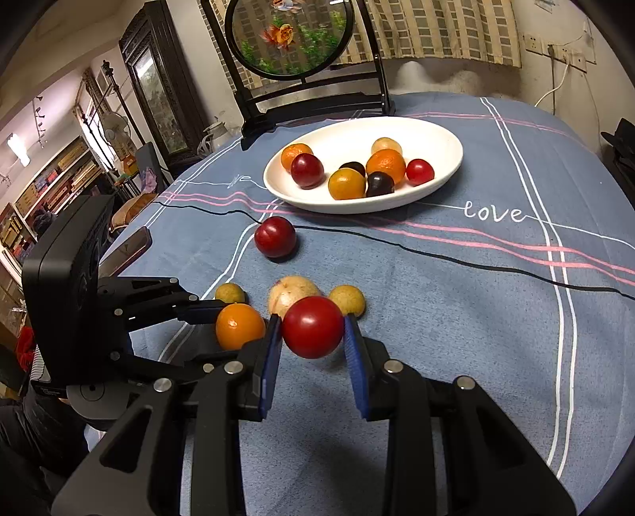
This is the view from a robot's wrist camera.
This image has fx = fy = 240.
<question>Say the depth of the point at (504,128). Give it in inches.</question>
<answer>10.6 in</answer>
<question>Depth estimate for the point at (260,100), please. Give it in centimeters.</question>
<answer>49.0 cm</answer>
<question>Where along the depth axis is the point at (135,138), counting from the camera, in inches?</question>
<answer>62.4 in</answer>
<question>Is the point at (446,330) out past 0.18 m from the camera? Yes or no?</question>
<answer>No</answer>
